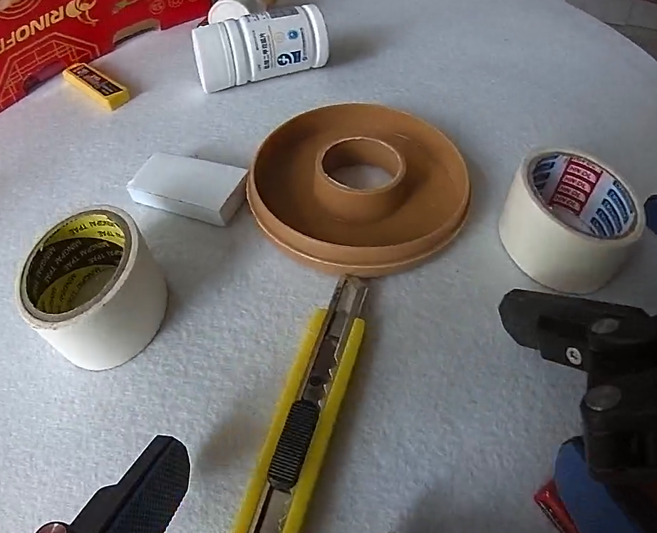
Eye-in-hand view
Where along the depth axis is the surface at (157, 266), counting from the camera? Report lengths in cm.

14.4 centimetres

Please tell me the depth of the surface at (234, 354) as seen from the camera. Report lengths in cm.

13.3 centimetres

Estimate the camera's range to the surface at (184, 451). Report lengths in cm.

10.4 centimetres

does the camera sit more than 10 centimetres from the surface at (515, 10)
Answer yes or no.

Yes

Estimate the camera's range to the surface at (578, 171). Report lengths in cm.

15.2 centimetres

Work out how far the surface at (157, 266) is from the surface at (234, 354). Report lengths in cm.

4.2 centimetres

